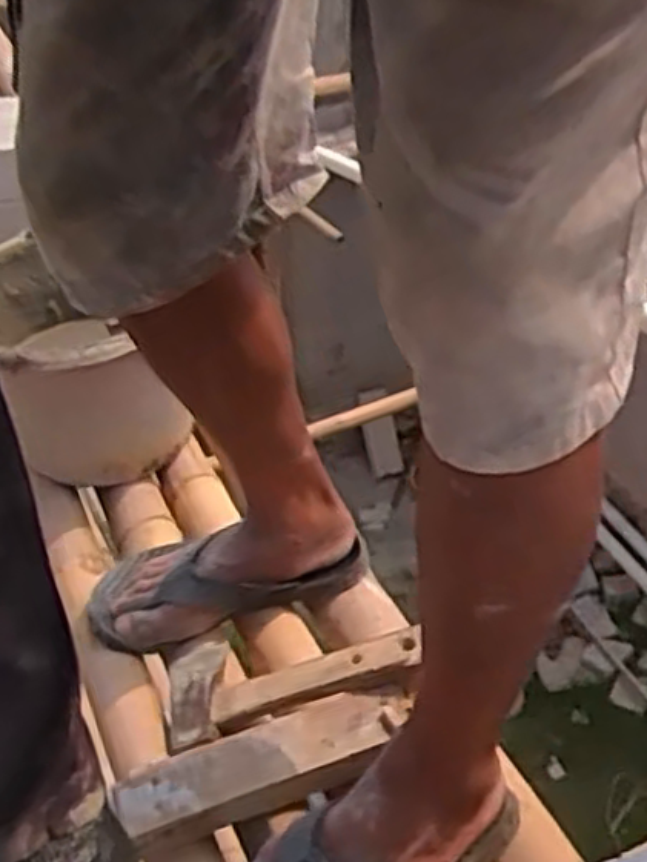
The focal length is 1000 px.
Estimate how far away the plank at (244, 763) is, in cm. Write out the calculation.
Edges: (114, 813), (410, 701)
Real size ≈ 23.6 cm
Size in pixels = √((410 - 114)² + (813 - 701)²) = 316 px
Distance = focal length · real size / size in pixels = 1000 · 23.6 / 316 = 74.7 cm
